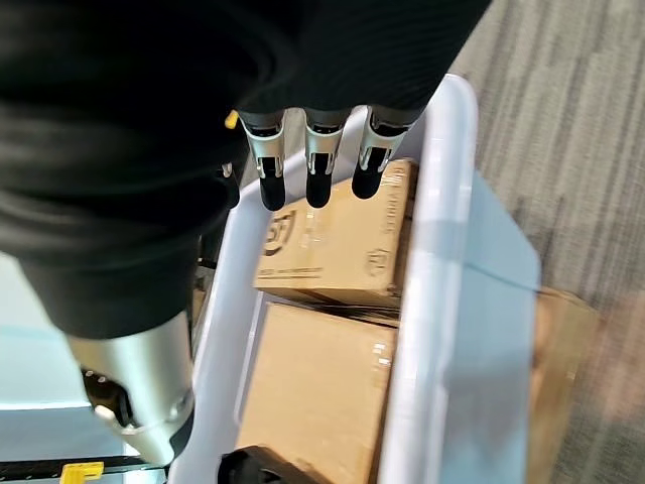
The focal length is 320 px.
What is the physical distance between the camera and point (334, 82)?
0.237 feet

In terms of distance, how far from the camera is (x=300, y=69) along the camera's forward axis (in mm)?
66

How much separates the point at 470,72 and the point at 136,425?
3.184ft

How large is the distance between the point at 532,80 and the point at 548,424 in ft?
2.14

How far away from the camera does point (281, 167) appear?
0.15m

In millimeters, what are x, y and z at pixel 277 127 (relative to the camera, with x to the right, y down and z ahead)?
(-11, -51, 126)

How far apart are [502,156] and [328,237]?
1.818ft

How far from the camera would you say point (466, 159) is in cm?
22.8

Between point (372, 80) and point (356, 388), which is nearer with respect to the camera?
point (372, 80)

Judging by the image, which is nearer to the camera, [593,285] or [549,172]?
[593,285]

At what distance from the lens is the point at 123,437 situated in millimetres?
86

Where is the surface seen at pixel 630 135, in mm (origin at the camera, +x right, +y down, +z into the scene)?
(534, -200, 516)

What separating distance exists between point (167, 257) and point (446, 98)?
0.818 feet

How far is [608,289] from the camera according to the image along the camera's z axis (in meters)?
0.49

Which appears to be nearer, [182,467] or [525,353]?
[525,353]

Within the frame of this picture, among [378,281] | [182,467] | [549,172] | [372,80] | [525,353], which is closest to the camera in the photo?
[372,80]

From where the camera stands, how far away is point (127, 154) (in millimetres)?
47

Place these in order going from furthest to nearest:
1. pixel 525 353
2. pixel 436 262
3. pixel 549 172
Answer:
pixel 549 172, pixel 525 353, pixel 436 262

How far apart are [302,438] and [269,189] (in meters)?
0.27

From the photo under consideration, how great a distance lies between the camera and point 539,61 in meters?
0.65

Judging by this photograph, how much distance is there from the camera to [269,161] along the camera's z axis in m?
0.14

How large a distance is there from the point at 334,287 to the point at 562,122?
612 mm

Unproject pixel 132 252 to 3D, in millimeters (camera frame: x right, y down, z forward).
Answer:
(-30, -1, 55)
